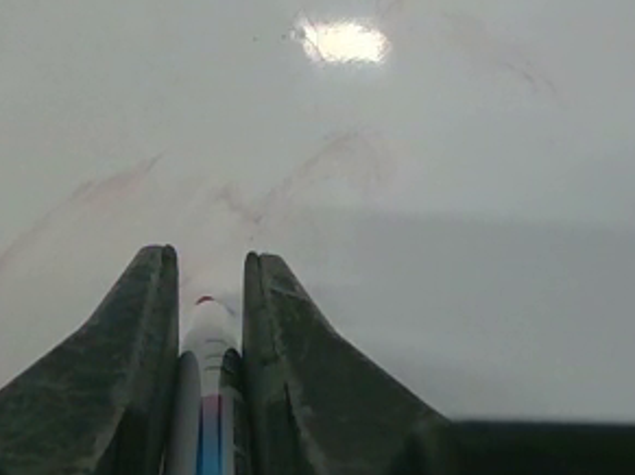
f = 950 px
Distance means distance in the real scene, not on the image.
Checking: how far is the point at (177, 210) from the point at (12, 164)? No need to be exact.
33mm.
is the point at (12, 164) nearer to camera compared to the point at (171, 312)
No.
How far is the point at (31, 251) from me, looking through this camera? No need to be exact.
182mm.
does the camera sit more than 300mm from the point at (127, 70)
No.
What depth does the camera see the point at (387, 96) at? No need to be exact.
182mm.
how far away is the point at (177, 210) from the camera in this shot
No need to be exact.
183mm.
please estimate depth for the point at (476, 266)
No need to be exact.
192mm.
Let me check the distance from the point at (31, 251) to the point at (127, 70). No need to be exact.
40mm.
